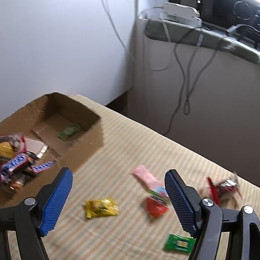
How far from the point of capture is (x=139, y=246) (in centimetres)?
16.9

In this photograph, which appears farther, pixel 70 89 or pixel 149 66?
pixel 149 66

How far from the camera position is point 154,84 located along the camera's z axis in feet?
2.024

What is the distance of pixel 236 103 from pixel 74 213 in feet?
1.825

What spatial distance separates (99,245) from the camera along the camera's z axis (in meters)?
0.167

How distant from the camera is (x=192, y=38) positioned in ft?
1.355

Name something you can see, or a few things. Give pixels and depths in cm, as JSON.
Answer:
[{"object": "small yellow packet", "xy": [101, 207], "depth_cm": 20.0}, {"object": "cardboard box", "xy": [88, 144], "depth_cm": 24.7}]

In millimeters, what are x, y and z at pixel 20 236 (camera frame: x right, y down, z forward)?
(-45, 45, 41)

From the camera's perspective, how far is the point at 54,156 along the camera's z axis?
259mm

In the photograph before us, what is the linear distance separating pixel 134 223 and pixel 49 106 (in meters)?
0.304

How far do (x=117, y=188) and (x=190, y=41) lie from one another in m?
0.478

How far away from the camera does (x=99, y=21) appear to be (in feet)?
1.219

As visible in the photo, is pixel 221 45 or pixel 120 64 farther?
pixel 120 64

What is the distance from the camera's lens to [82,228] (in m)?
0.182

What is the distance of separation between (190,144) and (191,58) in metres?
0.377

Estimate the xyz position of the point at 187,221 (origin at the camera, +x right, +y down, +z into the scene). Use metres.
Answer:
(0.032, 0.048, 0.068)

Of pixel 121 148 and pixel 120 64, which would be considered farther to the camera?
pixel 120 64

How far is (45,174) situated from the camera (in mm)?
180
